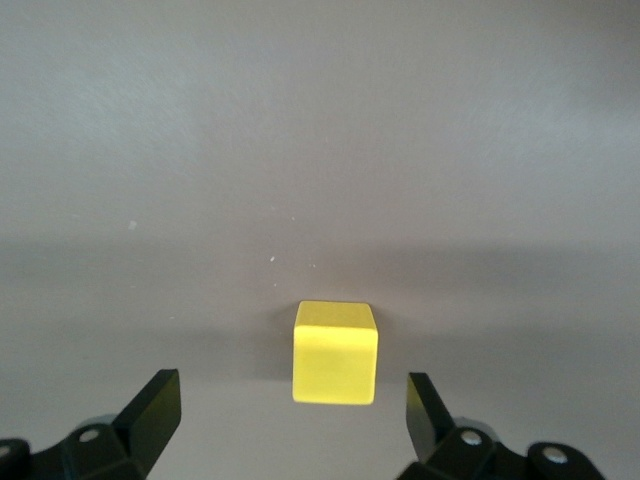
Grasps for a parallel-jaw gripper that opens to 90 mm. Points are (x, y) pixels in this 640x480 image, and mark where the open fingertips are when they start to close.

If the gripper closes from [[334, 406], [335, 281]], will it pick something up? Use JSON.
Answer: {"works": true}

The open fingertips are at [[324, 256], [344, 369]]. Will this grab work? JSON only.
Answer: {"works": false, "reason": "finger_hits_object"}

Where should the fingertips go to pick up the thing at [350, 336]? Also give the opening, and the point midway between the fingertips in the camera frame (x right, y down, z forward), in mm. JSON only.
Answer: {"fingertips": [[279, 344], [387, 347]], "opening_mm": 70, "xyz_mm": [7, 67, 249]}

